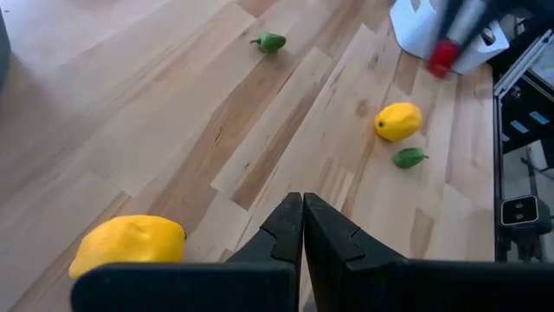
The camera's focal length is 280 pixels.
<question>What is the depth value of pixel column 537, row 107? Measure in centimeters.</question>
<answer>65.2 cm, roughly.</answer>
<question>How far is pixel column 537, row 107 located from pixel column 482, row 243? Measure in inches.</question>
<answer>Best guess: 19.4 in.</answer>
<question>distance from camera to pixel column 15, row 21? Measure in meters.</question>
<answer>Approximately 0.261 m.</answer>
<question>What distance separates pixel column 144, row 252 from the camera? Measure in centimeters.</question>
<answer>Somewhere near 18.1 cm.</answer>
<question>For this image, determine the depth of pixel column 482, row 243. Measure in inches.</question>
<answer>Pixel column 482, row 243 sits about 14.7 in away.</answer>
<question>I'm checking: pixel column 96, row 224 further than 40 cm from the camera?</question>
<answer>Nope</answer>
